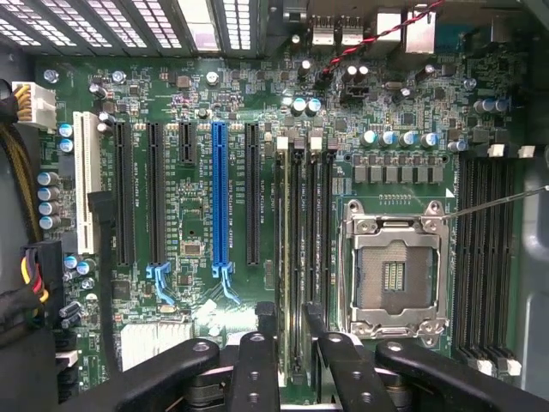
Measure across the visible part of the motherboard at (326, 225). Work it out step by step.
True size ~ 31.7 cm
Opposite edges: (41, 224), (517, 226)
Apparent size = sqrt((517 - 41)**2 + (226 - 224)**2) = 476 px
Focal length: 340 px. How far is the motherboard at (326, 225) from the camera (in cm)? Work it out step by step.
Depth = focal length * true size / apparent size = 340 * 31.7 / 476 = 22.6 cm
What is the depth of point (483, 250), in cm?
23.2
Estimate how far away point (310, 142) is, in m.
0.216
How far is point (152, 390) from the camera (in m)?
0.079
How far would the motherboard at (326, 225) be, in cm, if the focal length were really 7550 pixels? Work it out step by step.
Depth = focal length * true size / apparent size = 7550 * 31.7 / 476 = 502.8 cm
